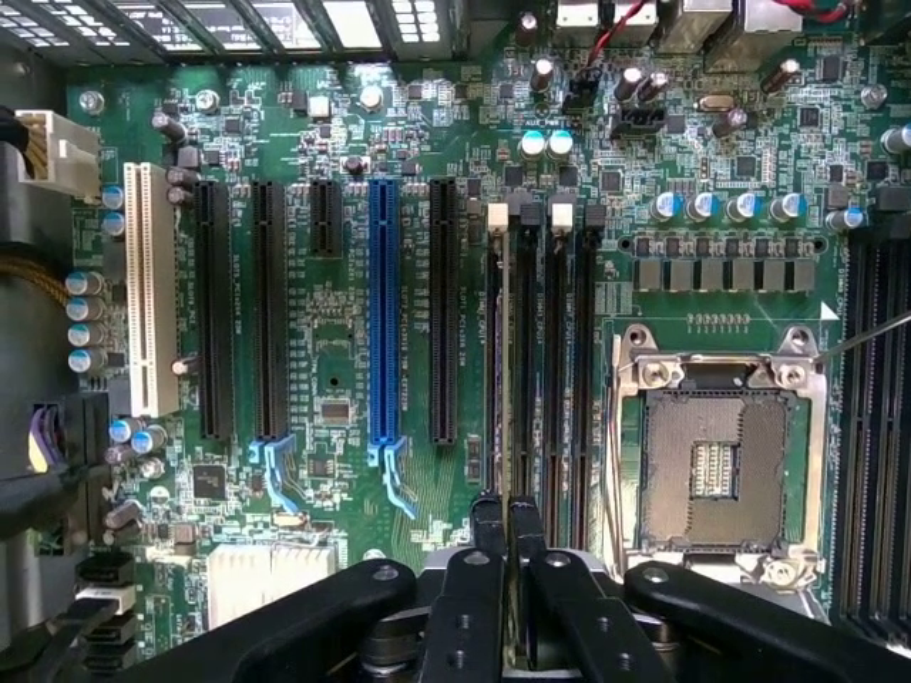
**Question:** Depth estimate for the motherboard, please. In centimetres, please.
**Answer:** 20.3

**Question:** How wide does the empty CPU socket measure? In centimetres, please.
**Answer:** 4.9

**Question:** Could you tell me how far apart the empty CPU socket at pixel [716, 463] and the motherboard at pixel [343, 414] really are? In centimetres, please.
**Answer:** 13.4

